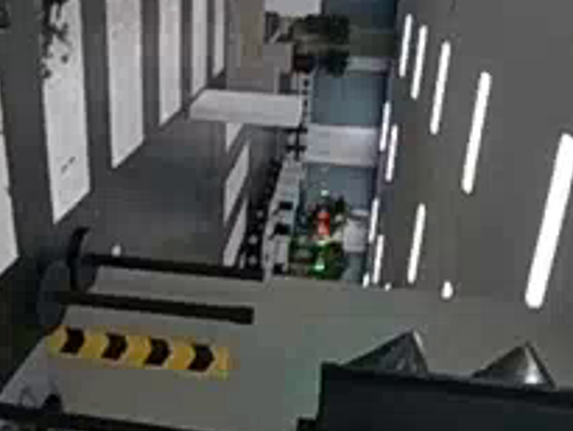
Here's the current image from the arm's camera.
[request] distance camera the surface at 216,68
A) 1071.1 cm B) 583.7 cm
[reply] B
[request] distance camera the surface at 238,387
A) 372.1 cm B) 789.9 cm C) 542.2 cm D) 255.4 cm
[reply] D
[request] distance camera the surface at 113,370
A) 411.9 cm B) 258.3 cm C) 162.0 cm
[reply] B
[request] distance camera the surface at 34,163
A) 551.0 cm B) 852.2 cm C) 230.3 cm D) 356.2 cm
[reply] C
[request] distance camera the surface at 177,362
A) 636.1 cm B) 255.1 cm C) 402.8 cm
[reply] B
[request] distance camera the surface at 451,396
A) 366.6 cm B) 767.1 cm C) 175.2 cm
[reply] C
